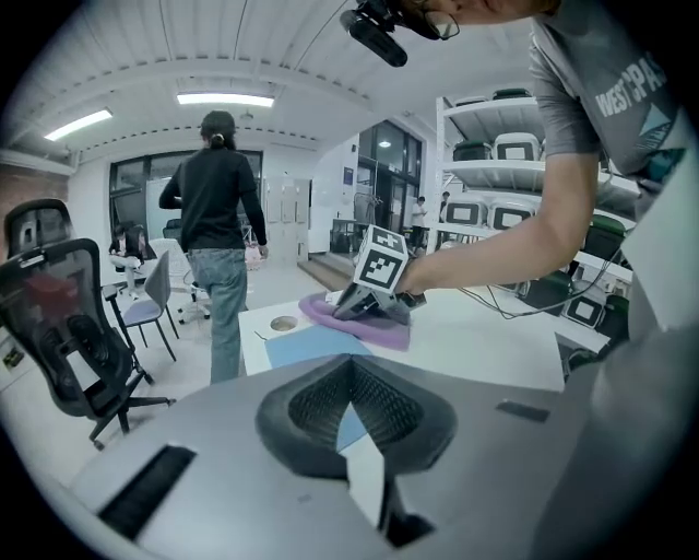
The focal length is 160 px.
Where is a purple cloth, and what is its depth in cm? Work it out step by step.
Position in the image: (379, 331)
Endpoints: (301, 301), (408, 341)
Size in pixels = √((408 - 301)² + (341 - 301)²) = 114 px
Actual size ≈ 23.7 cm
Depth = focal length · actual size / size in pixels = 160 · 23.7 / 114 = 33.3 cm
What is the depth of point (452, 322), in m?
0.380
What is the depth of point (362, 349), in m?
0.276
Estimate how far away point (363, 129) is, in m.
2.342
